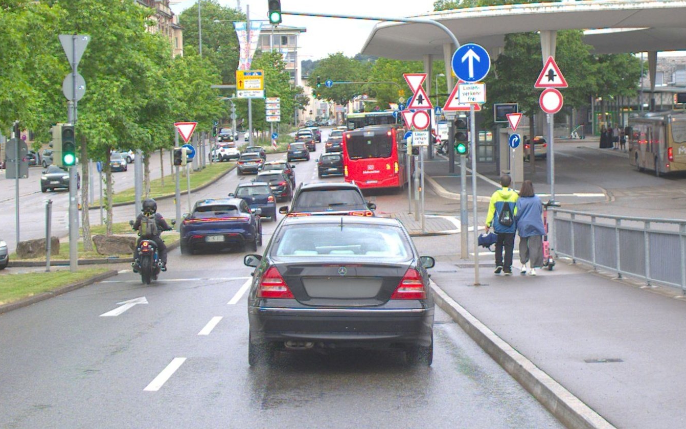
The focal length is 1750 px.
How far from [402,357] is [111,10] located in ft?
96.2

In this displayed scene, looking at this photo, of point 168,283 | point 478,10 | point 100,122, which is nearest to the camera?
point 168,283

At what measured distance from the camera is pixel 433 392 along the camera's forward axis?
14.2 metres

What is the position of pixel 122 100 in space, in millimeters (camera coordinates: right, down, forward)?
(-5524, -2843, 43996)

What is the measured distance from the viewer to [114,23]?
43.9 m

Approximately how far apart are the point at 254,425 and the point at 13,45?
21.6 meters

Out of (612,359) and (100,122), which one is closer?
(612,359)

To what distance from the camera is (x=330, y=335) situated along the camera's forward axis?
14.8 m

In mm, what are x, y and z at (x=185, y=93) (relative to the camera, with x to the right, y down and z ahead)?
(-4744, -3628, 52871)

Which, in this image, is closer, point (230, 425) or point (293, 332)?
point (230, 425)

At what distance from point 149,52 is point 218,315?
2218cm

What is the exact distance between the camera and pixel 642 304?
21948mm

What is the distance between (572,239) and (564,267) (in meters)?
3.97

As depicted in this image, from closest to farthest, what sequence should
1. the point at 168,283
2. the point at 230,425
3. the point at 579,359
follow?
the point at 230,425, the point at 579,359, the point at 168,283

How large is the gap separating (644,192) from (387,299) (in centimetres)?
5950

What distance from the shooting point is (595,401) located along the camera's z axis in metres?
12.1

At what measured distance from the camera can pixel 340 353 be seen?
1529cm

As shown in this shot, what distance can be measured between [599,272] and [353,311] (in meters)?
15.9

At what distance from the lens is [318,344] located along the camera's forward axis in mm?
14893

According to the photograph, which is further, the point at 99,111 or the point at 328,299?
the point at 99,111

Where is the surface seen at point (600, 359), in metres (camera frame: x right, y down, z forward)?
(2.23, 1.25, 15.19)

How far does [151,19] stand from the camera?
45371mm

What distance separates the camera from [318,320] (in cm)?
1484
